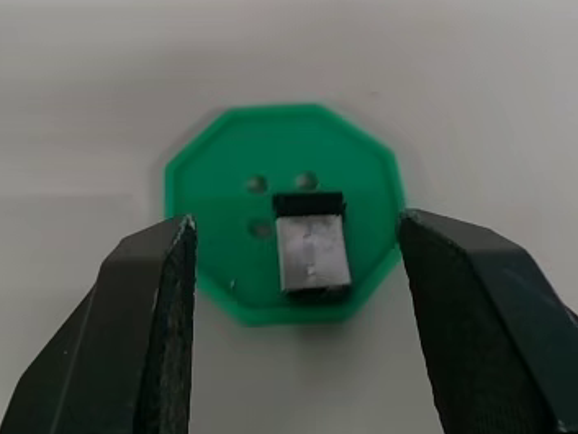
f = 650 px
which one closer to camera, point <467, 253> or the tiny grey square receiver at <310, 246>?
point <467, 253>

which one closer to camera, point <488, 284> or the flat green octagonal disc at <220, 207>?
point <488, 284>

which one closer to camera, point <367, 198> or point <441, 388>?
point <441, 388>

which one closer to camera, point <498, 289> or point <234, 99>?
point <498, 289>

